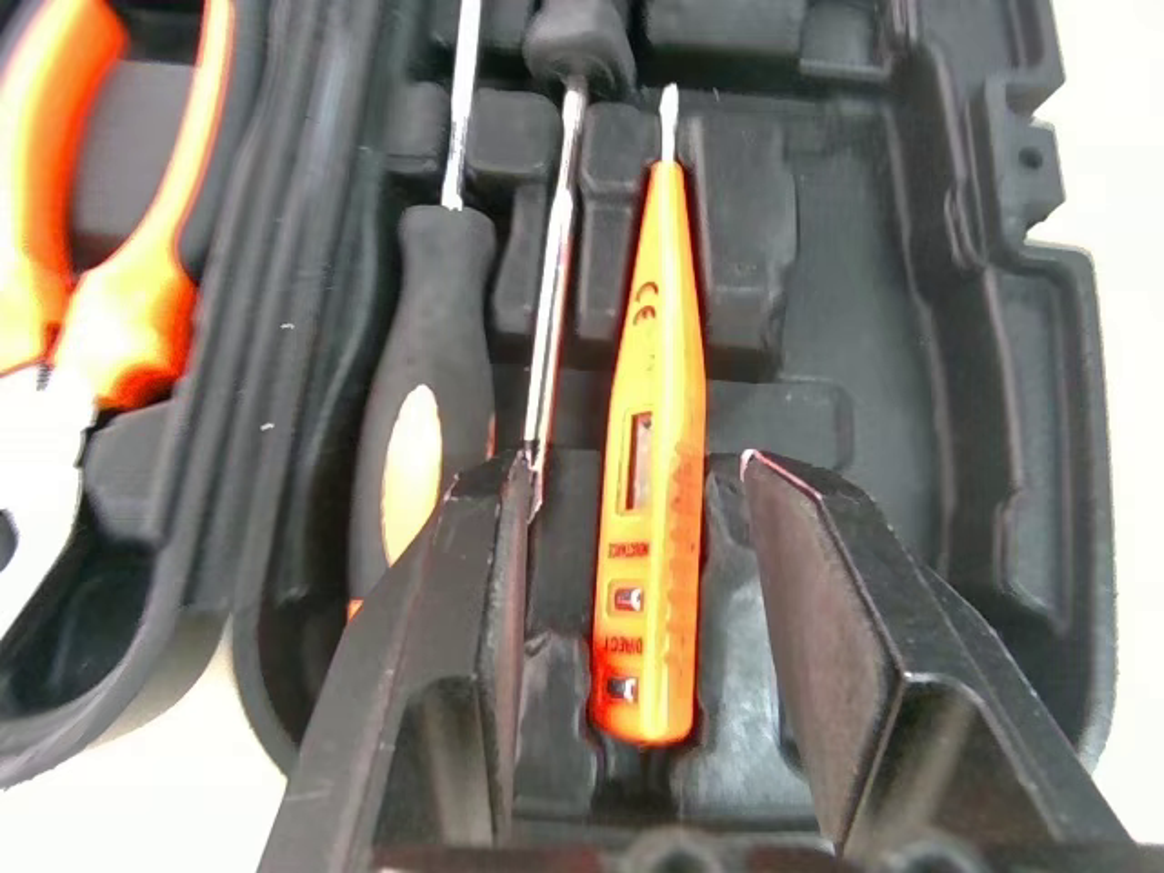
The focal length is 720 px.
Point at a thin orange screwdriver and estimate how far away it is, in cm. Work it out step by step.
Location: (653, 457)
Edges: (608, 426), (706, 431)
Apparent size = √((706 - 608)² + (431 - 426)²) = 98 px
Physical size ≈ 1.7 cm
Depth = focal length × physical size / apparent size = 720 × 1.7 / 98 = 12.5 cm
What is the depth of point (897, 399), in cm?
14.5
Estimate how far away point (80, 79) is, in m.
0.145
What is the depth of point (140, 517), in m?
0.116
